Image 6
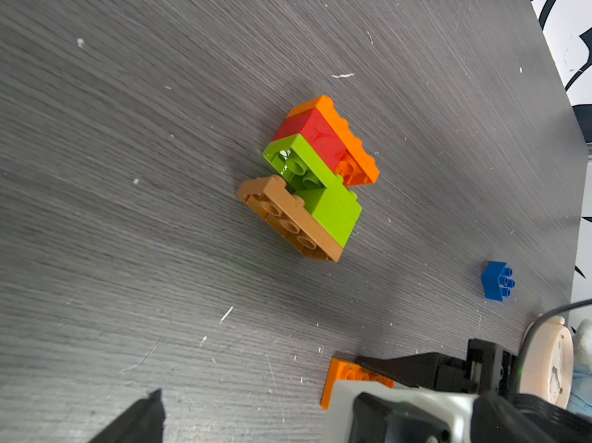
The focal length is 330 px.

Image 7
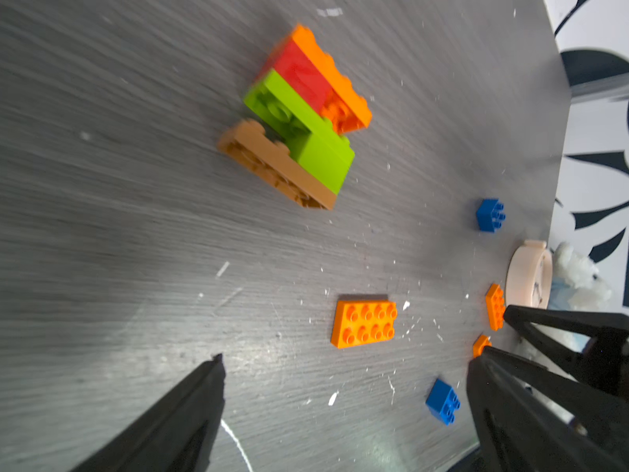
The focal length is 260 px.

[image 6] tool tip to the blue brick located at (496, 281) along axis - 25.7 cm
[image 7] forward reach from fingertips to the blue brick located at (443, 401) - 12.2 cm
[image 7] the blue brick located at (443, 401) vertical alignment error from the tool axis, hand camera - 21.4 cm down
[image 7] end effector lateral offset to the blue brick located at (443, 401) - 11.9 cm to the right
